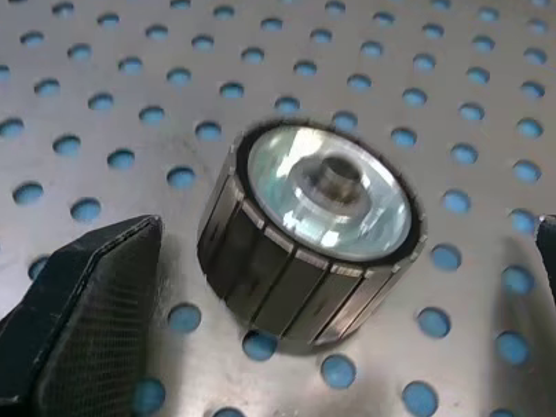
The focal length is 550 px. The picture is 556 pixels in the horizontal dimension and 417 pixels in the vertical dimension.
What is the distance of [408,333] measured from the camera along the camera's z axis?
10.7cm

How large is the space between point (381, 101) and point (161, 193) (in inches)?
2.47

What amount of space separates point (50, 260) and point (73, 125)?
62 mm

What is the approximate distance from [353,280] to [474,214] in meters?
0.051

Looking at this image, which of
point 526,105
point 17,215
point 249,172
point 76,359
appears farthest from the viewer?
point 526,105

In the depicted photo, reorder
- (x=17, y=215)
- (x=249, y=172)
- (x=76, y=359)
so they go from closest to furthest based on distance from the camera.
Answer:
(x=76, y=359) < (x=249, y=172) < (x=17, y=215)

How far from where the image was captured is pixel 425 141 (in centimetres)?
13.5

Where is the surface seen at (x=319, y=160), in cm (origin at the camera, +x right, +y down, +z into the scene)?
(0.7, -0.8, 9.5)

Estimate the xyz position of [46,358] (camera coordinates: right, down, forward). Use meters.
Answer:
(-0.026, 0.017, 0.062)

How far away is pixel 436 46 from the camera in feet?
0.509

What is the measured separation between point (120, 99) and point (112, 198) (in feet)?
0.100

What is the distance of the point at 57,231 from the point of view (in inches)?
4.49

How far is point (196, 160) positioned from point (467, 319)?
69 mm

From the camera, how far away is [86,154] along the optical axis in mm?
126

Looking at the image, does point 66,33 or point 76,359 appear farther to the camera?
point 66,33

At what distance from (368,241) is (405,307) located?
0.028 metres

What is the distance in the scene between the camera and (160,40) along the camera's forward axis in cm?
15.1

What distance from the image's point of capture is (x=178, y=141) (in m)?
0.130

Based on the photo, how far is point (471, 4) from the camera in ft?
0.548

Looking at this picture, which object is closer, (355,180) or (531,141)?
(355,180)

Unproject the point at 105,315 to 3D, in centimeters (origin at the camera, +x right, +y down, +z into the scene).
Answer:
(-2.4, 1.5, 7.6)

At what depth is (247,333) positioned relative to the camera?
0.104 meters

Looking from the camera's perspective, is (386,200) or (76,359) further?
(386,200)
